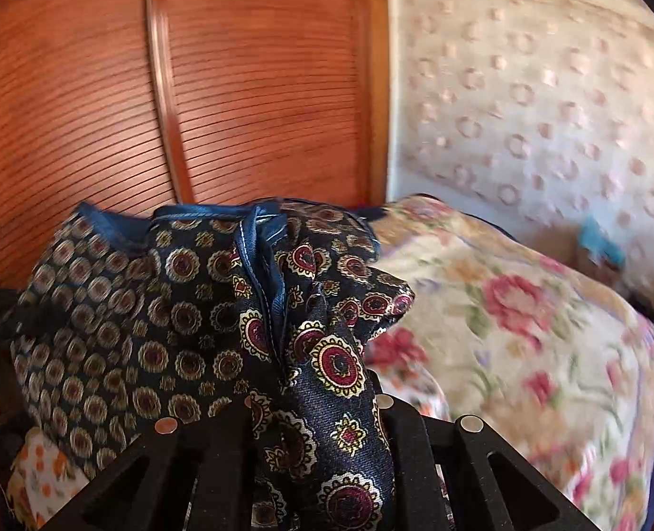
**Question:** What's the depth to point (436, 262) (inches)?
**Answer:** Around 38.5 in.

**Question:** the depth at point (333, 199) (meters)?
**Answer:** I'd say 1.043 m.

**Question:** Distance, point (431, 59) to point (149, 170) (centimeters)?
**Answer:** Around 173.8 cm.

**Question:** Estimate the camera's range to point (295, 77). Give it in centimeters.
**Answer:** Approximately 71.3 cm.

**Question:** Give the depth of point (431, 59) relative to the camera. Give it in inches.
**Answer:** The camera is 56.7 in from point (431, 59).

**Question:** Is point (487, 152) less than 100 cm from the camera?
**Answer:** no

